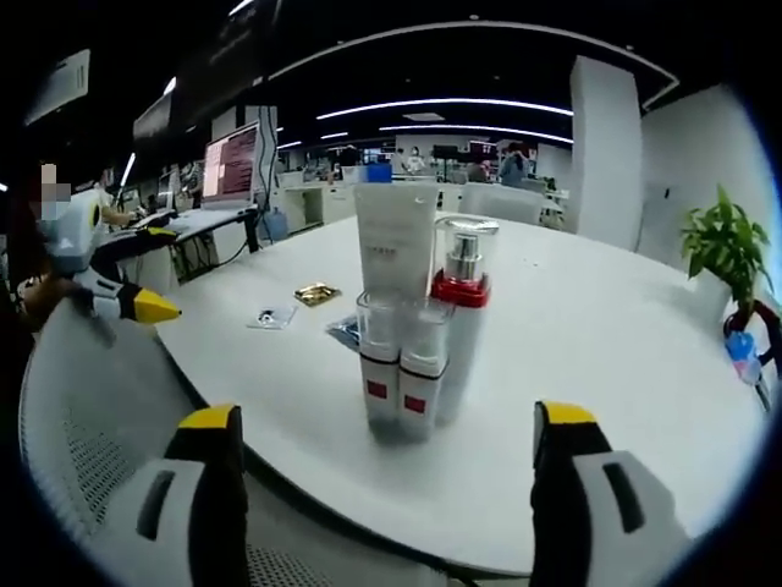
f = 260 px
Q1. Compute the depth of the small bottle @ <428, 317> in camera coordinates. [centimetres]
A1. 14.3 cm.

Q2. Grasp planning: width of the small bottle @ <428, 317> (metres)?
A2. 0.030 m.

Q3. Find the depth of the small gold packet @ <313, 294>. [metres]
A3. 0.421 m.

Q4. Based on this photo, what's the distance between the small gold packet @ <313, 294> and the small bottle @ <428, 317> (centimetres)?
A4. 31.5 cm.

